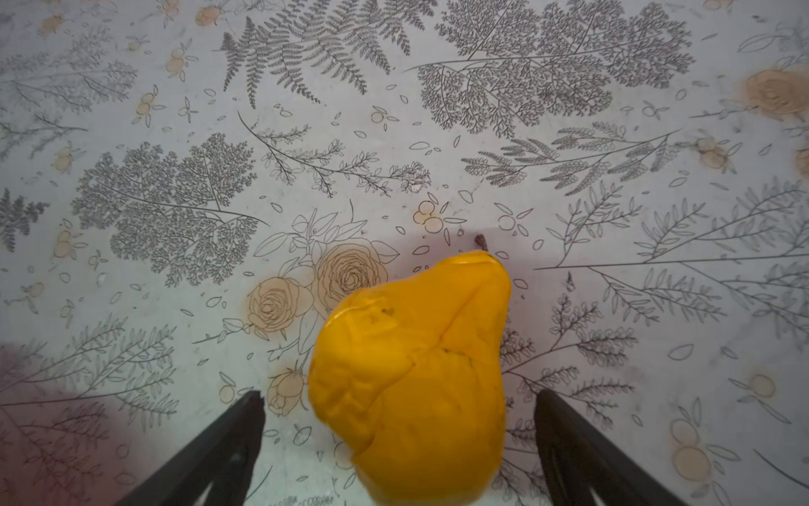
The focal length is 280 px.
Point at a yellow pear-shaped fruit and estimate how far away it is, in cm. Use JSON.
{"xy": [405, 382], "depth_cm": 7.5}
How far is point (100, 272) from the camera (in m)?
0.164
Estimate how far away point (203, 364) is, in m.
0.143
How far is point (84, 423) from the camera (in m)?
0.142
